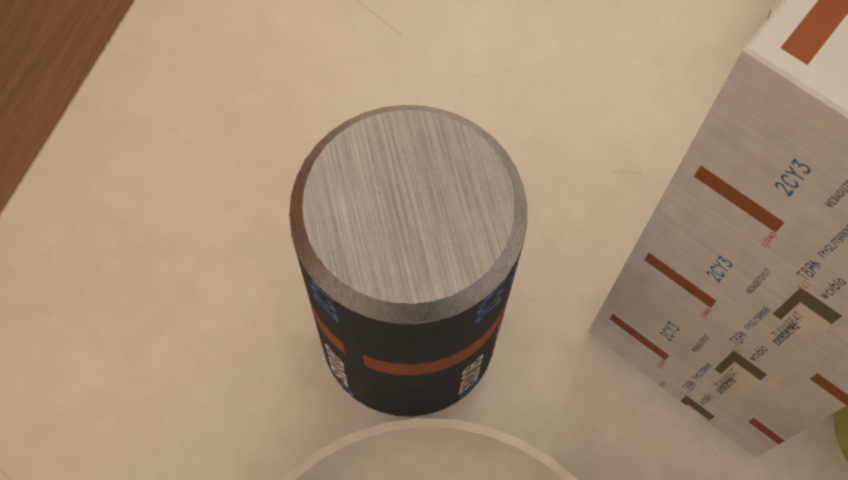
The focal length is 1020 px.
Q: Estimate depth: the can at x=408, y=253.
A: roughly 0.273 metres
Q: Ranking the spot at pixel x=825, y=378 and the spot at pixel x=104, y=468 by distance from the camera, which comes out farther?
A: the spot at pixel x=104, y=468
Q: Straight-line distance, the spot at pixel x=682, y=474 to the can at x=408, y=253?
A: roughly 0.163 metres
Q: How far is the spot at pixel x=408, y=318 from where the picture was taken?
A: roughly 0.270 metres
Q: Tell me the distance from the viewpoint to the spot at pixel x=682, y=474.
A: roughly 0.373 metres
